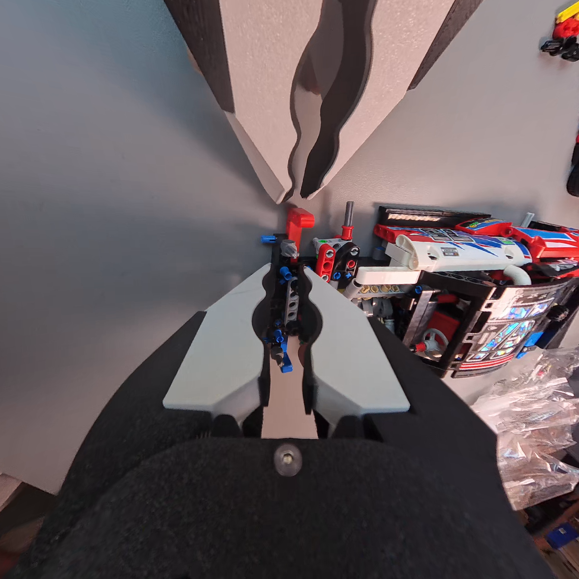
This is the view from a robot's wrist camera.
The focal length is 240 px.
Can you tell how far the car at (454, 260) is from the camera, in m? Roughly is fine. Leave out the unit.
0.14
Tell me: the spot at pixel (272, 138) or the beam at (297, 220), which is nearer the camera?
spot at pixel (272, 138)
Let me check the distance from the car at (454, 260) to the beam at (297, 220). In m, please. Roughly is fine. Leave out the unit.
0.10
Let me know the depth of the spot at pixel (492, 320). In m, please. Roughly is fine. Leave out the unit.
0.14
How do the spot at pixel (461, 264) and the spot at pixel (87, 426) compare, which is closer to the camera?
spot at pixel (461, 264)
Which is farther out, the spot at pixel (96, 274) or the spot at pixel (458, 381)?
spot at pixel (458, 381)
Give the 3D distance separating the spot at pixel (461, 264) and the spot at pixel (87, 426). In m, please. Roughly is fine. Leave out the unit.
0.29
